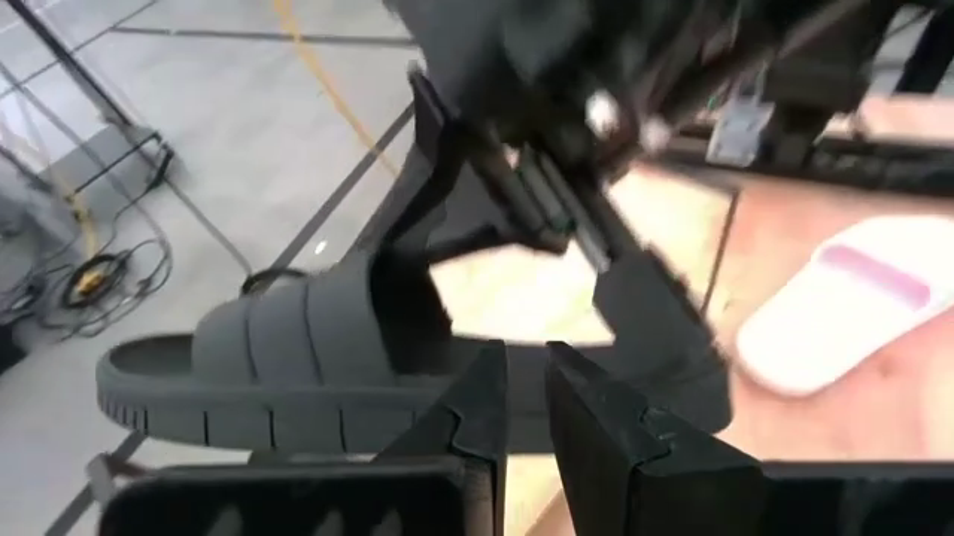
* **gripper advance to level with the matte black slide sandal at <283, 365>:** 0.042 meters
* **alignment offset from the tool axis to the matte black slide sandal at <283, 365>:** 0.075 meters to the left / 0.028 meters down
